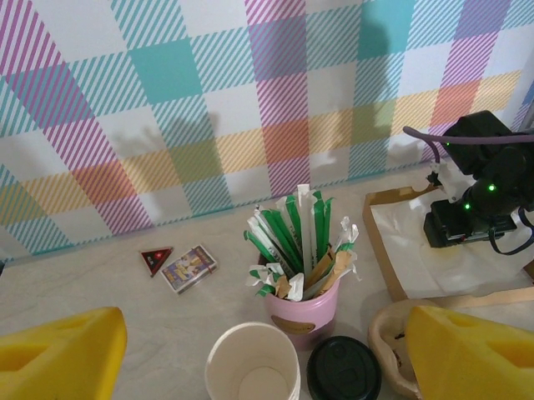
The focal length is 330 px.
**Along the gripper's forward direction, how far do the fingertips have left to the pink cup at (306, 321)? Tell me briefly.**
Roughly 9 in ahead of the tips.

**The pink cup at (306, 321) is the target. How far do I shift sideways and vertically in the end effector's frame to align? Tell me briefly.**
Move 2 in right and 9 in down.

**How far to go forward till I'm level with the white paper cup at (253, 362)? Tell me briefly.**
Approximately 8 in.

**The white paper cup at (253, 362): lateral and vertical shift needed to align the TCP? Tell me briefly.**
0 in left and 11 in down, then it's aligned.

